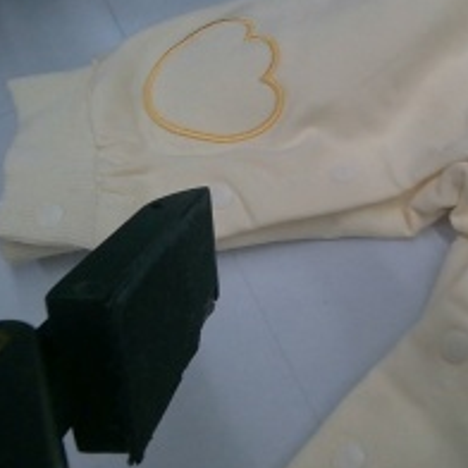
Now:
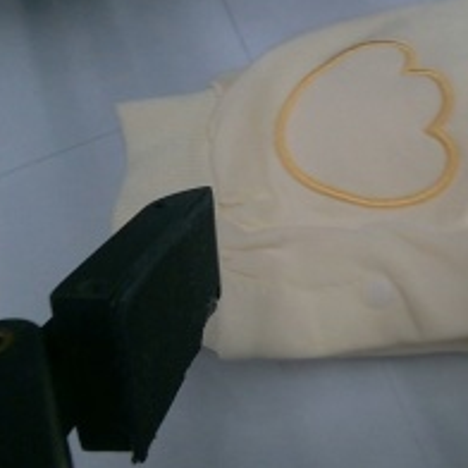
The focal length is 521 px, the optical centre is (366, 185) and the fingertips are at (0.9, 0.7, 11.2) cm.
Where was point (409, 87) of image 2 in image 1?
[248, 49]
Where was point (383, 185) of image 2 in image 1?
[229, 123]
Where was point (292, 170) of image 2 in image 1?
[157, 120]
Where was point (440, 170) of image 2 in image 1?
[272, 108]
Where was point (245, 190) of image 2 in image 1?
[117, 135]
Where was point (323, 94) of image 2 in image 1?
[182, 61]
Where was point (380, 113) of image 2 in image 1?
[226, 71]
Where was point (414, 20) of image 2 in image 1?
[257, 3]
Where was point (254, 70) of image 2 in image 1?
[125, 48]
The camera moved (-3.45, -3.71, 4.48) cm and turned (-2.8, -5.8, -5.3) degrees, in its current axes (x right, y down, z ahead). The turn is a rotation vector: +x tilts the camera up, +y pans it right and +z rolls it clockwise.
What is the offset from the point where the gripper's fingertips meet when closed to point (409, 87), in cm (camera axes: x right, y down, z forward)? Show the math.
In image 1: (248, 49)
Lens distortion: small
Without the rotation = (248, 49) rotated by (2.8, 5.8, 5.3) degrees = (315, 16)
Disparity in x = 315 - 409 = -94 px
Pixels from centre = 315 - 366 = -51 px
Depth = (focal length · move right - pixels from centre · move ahead) / disparity = (521 · (-3.45) - (-51) · 4.48) / (-94) = (-1797.45 - (-228.48)) / (-94) = -1568.97 / (-94) = 16.7 cm
Right of the camera = (x - centre x) · depth / focal length = (409 - 366) · 16.7 / 521 = 1.4 cm
Down from the camera = (y - centre y) · depth / focal length = (87 - 185) · 16.7 / 521 = -3.1 cm
From the fingertips = (right, down, depth) - fingertips = (1.4, -3.1, 16.7) - (0.9, 0.7, 11.2) = (0.5, -3.8, 5.5) cm
Between the fingers? no
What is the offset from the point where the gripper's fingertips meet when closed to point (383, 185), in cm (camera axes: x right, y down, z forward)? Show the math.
In image 1: (229, 123)
Lens distortion: small
Without the rotation = (229, 123) rotated by (2.8, 5.8, 5.3) degrees = (291, 89)
Disparity in y = 89 - 185 = -96 px
Pixels from centre = 89 - 185 = -96 px
Depth = (focal length · move down - pixels from centre · move ahead) / disparity = (521 · (-3.71) - (-96) · 4.48) / (-96) = (-1932.91 - (-430.08)) / (-96) = -1502.83 / (-96) = 15.7 cm
Right of the camera = (x - centre x) · depth / focal length = (383 - 366) · 15.7 / 521 = 0.5 cm
Down from the camera = (y - centre y) · depth / focal length = (185 - 185) · 15.7 / 521 = 0.0 cm
From the fingertips = (right, down, depth) - fingertips = (0.5, 0.0, 15.7) - (0.9, 0.7, 11.2) = (-0.4, -0.7, 4.5) cm
Between the fingers? no
